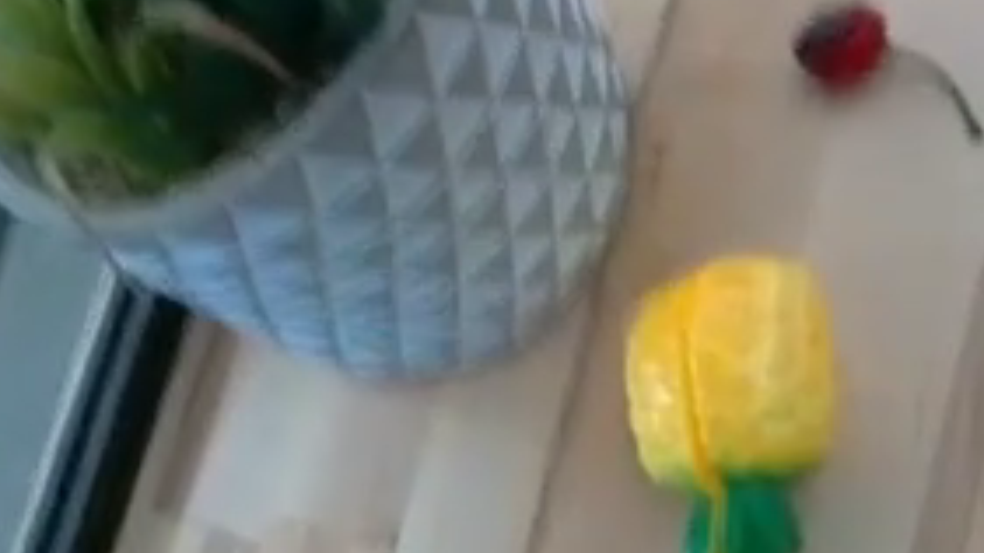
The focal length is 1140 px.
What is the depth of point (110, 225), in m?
0.223
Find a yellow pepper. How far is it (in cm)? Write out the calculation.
Location: (733, 358)
Opposite edges: (640, 443), (834, 419)
Span in the image = sqrt((834 - 640)**2 + (443 - 419)**2) = 195 px
Real span ~ 4.4 cm
Depth = focal length * real span / span in the image = 1140 * 4.4 / 195 = 25.7 cm
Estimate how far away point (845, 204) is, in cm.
29.1
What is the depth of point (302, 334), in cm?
28.3
